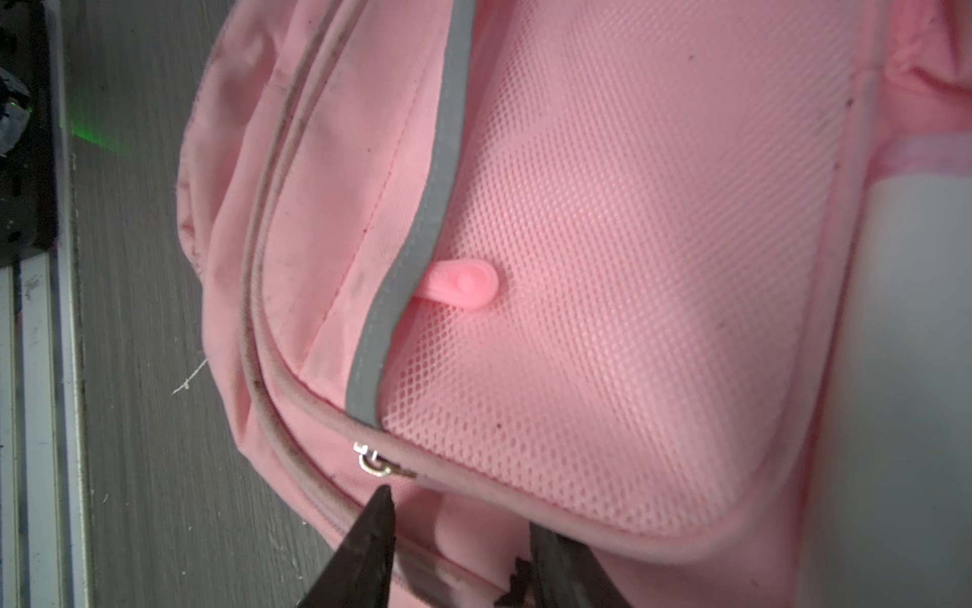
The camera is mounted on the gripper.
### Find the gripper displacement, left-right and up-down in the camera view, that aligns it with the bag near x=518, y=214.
To face the bag head-on, the hand should translate 1.4 centimeters right and 6.9 centimeters up.

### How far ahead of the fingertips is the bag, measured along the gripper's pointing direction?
The forward offset of the bag from the gripper's fingertips along the tool axis is 2.1 centimeters.

